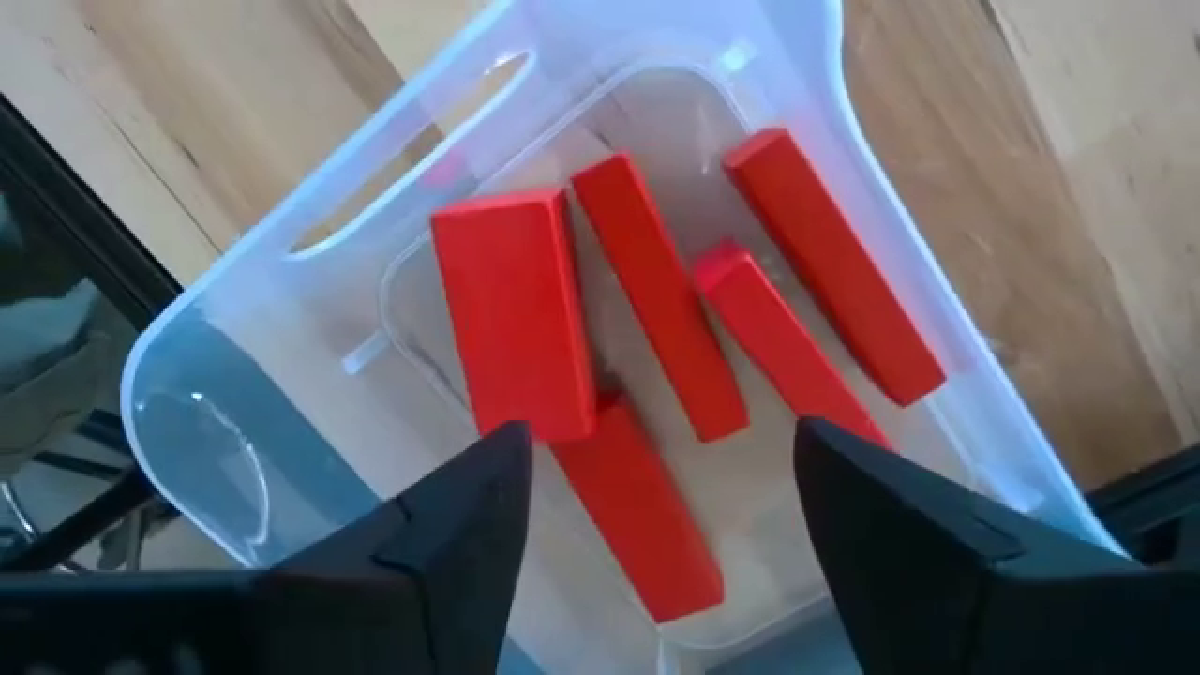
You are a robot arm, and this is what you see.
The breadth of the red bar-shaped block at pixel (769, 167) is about 1.6 cm.
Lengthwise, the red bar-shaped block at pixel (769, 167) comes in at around 8.4 cm.
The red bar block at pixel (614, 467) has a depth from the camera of 18.1 cm.
